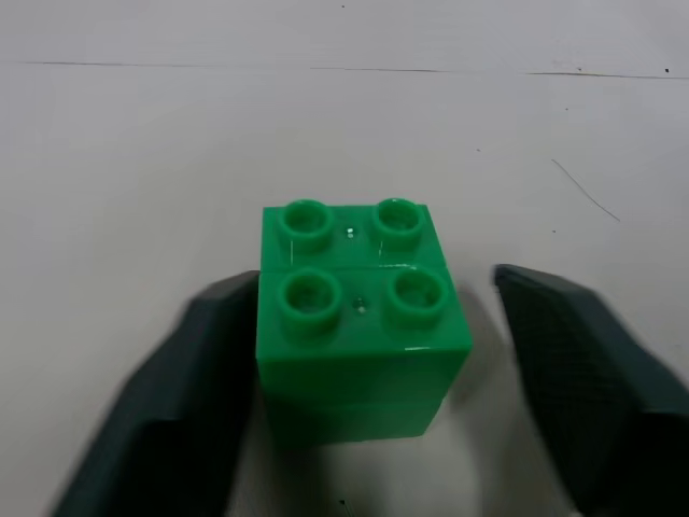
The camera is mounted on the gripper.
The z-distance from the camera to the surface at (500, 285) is 9.7cm.
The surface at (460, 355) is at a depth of 7.2cm.
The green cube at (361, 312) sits 7.3cm from the camera.
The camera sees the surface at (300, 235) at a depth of 7.9cm.
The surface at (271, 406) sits 7.7cm from the camera.
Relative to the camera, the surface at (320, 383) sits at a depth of 7.4cm.
